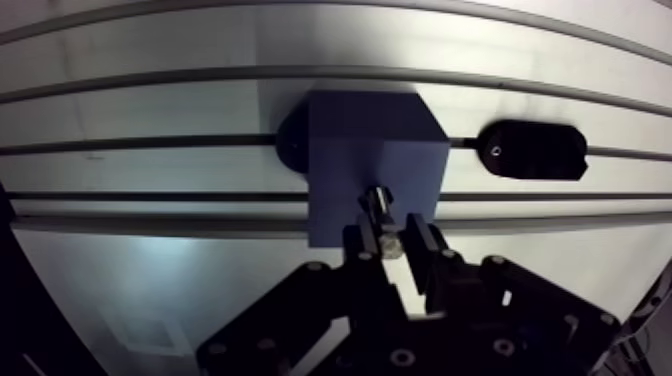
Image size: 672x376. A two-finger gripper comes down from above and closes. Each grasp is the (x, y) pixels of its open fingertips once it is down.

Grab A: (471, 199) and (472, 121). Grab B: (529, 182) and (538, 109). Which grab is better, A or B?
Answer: B

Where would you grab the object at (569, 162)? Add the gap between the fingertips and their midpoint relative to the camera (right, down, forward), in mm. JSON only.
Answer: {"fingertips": [[535, 182], [547, 109]], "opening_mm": 66, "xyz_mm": [173, -35, 264]}

